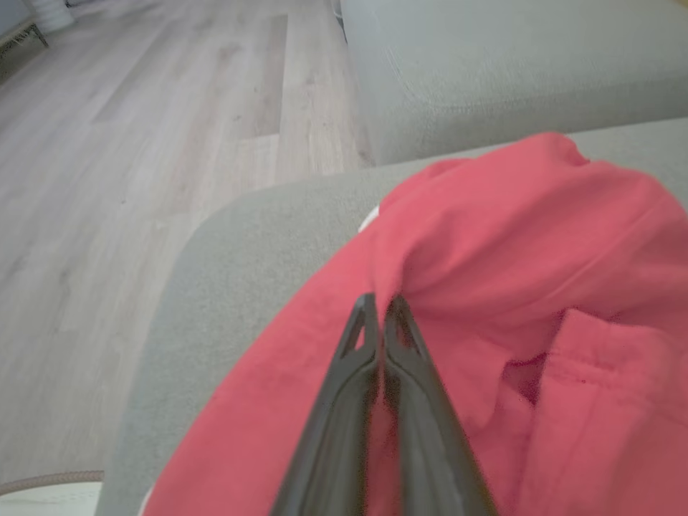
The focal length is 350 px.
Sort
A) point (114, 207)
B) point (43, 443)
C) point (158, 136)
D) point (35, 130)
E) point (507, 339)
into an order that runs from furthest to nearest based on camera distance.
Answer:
point (35, 130) > point (158, 136) > point (114, 207) > point (43, 443) > point (507, 339)

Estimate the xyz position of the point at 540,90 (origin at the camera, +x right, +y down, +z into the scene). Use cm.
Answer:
(25.0, -21.4, 42.7)

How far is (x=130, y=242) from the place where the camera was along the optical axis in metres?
0.89

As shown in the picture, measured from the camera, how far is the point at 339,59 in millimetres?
1417

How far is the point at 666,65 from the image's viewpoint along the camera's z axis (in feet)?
1.36

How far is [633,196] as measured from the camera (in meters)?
0.11

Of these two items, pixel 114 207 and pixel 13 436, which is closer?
pixel 13 436

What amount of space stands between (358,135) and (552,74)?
652mm

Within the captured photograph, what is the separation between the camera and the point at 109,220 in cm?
96.7

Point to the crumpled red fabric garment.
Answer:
[566,237]

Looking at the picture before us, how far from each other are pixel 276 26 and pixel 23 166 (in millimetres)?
1240

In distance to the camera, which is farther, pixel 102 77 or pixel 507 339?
pixel 102 77

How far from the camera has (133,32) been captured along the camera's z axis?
2.10m

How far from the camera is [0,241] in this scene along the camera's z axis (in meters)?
0.99

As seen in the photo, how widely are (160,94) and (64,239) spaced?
0.77m

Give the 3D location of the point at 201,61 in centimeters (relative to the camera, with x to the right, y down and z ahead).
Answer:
(-61.4, -85.4, 161.0)

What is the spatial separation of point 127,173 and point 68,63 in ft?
4.41

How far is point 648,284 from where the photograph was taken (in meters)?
0.10
